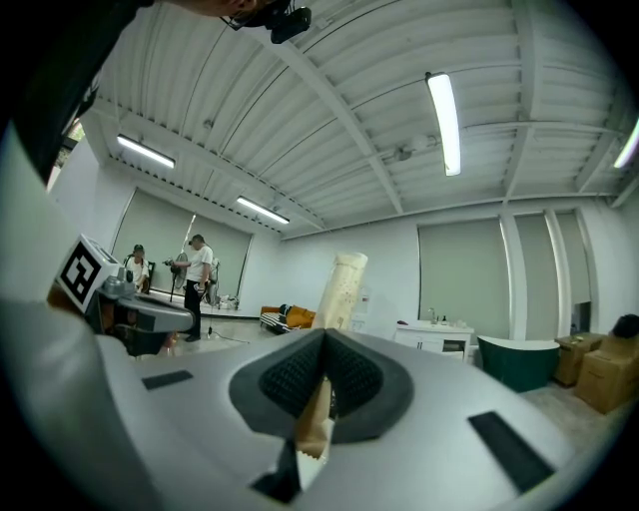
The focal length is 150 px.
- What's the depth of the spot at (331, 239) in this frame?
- ~389 cm
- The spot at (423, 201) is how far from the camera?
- ~242 cm
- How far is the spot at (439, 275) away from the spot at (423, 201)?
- ~138 cm
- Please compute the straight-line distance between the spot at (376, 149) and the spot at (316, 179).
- ~110 cm
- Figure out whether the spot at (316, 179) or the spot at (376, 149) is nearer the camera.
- the spot at (376, 149)
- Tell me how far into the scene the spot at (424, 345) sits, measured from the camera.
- ~158 cm
